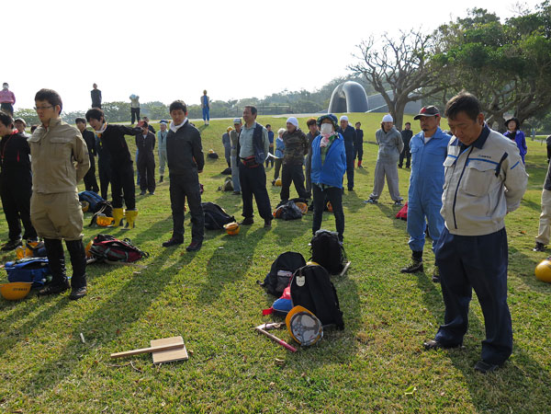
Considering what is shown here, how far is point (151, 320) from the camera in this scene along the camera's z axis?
156 inches

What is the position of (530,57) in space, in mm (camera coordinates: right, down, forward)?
(13599, -7964, 19266)

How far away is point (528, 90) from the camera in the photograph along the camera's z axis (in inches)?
935

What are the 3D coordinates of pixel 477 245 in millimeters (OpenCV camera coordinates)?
(1675, 315, 2986)

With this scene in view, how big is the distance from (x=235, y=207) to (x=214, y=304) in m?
5.55

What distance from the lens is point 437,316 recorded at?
3.97 m

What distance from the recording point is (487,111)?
74.0 feet

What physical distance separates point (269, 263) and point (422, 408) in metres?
3.19

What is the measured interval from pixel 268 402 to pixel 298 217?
581cm

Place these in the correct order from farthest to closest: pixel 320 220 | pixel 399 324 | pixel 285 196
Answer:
pixel 285 196
pixel 320 220
pixel 399 324

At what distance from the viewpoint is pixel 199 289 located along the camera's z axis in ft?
15.5

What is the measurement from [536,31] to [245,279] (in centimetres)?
2338

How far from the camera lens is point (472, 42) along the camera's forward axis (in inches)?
867

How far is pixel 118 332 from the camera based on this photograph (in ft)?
12.2

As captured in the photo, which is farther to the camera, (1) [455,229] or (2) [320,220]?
(2) [320,220]

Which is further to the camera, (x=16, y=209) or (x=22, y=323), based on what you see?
(x=16, y=209)

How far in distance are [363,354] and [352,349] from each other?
4.7 inches

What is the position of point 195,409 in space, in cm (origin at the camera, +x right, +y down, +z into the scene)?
(-61, 153, 273)

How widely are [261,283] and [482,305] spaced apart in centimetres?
259

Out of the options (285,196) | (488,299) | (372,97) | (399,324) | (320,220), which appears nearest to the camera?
(488,299)

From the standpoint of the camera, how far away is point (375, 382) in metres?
3.00

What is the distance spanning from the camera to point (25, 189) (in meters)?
6.03

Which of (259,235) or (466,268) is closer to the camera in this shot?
(466,268)
